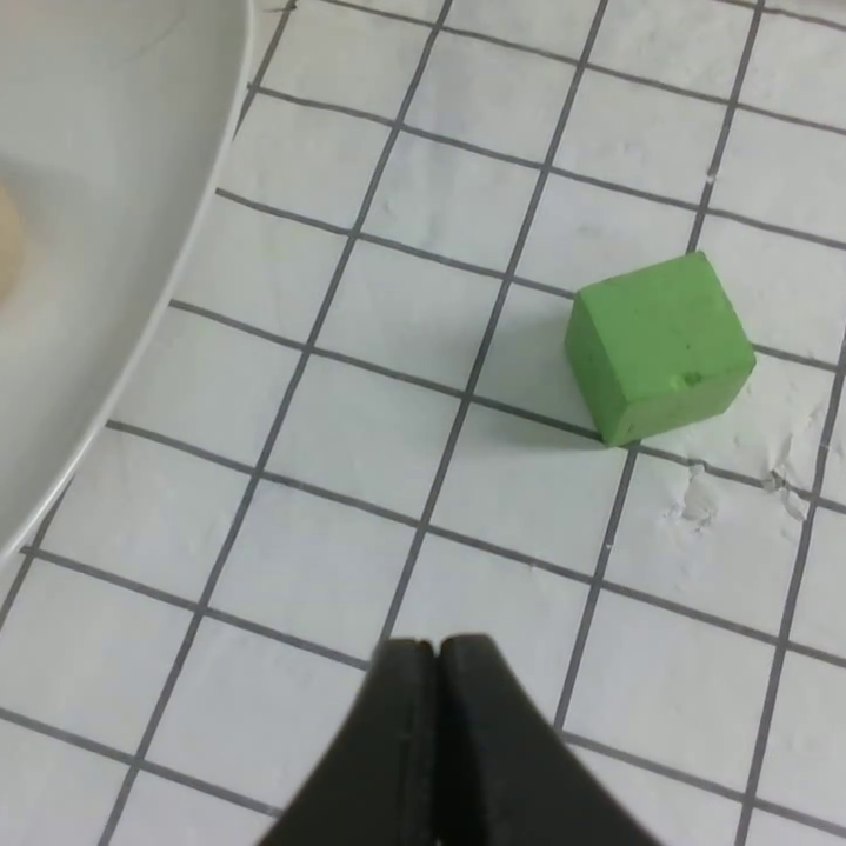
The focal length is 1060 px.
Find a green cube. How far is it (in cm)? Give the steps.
Position in the image: (655, 341)
Opposite edges: (576, 375), (739, 321)
Span in the image = √((739 − 576)² + (375 − 321)²) = 172 px
Actual span ≈ 4.5 cm
Distance = focal length × actual span ÷ span in the image = 1060 × 4.5 ÷ 172 = 27.7 cm
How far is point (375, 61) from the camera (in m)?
0.347
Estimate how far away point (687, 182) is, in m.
0.326
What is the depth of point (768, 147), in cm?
33.0
